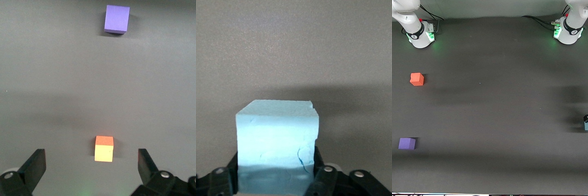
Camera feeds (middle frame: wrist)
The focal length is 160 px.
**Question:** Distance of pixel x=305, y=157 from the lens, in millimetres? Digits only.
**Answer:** 112

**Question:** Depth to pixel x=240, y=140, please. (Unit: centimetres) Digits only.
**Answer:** 10.9

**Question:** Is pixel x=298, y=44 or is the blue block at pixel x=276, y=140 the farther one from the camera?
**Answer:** pixel x=298, y=44

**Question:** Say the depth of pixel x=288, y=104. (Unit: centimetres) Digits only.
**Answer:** 14.6

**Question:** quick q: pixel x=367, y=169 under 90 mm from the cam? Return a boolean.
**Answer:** False

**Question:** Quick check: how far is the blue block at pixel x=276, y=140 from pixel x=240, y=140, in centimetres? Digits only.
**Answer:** 2.5

